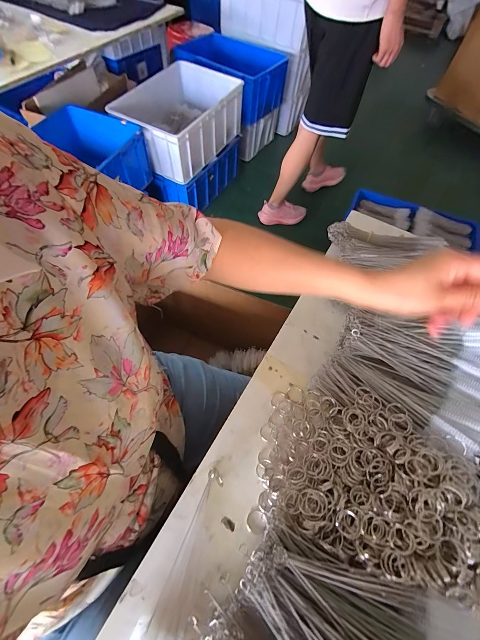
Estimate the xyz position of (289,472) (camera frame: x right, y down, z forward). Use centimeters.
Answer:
(6.5, 19.8, 36.2)

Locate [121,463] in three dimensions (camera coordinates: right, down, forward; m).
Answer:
(-0.108, 0.131, 0.255)

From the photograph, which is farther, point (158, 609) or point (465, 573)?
point (158, 609)

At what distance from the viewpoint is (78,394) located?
220mm

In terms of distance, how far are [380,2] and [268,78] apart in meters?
0.91

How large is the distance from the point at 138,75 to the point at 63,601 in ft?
9.58

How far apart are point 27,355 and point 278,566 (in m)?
0.31

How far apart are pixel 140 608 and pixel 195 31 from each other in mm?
2796

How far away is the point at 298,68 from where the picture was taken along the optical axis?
6.025ft

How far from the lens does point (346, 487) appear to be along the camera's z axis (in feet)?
1.13

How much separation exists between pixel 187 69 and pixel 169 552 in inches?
77.13

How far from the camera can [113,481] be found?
0.25 m

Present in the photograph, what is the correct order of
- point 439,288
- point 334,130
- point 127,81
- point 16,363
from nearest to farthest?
point 16,363
point 439,288
point 334,130
point 127,81

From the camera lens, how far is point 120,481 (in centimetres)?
25.6

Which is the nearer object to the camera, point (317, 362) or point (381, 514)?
point (381, 514)

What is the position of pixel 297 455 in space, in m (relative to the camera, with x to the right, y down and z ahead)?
(0.077, 0.182, 0.374)

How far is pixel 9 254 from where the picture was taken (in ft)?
0.57

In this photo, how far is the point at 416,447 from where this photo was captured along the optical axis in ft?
1.12

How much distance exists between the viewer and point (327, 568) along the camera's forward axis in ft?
0.96

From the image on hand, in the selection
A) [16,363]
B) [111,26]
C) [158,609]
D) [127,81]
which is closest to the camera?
[16,363]

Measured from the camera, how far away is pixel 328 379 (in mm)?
409

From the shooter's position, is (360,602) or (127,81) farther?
(127,81)

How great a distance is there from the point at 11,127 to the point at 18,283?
106 millimetres
